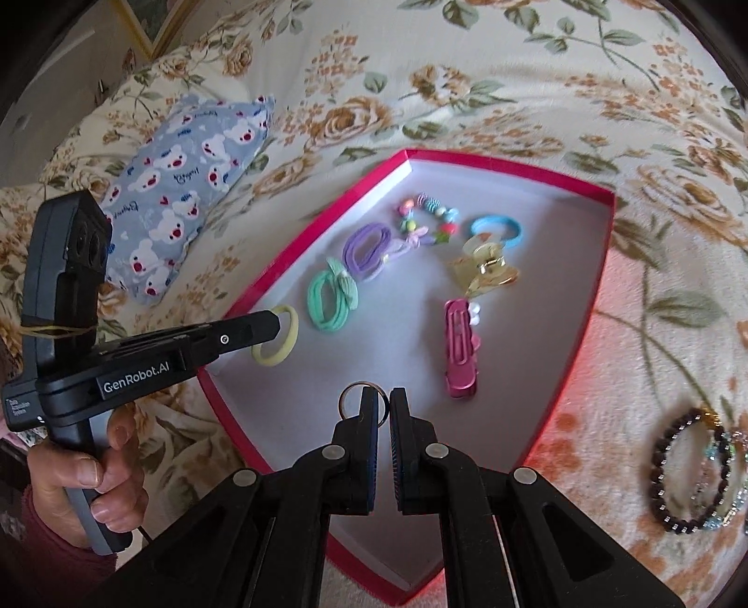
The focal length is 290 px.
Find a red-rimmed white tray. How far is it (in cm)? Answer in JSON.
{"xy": [279, 412], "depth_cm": 17.5}
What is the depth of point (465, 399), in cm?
14.1
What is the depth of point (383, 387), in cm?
16.2
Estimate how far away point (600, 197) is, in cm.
16.2
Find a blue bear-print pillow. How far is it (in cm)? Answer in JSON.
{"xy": [157, 206], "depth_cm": 39.9}
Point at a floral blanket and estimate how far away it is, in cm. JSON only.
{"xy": [499, 93], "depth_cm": 32.3}
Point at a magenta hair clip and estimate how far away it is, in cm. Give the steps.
Pixel: (461, 313)
Edge pixels: (446, 348), (478, 348)
Size in pixels = 478 − 446 = 32 px
Actual size ≈ 1.7 cm
Distance from the camera = focal length × actual size ÷ size in pixels = 290 × 1.7 ÷ 32 = 15.4 cm
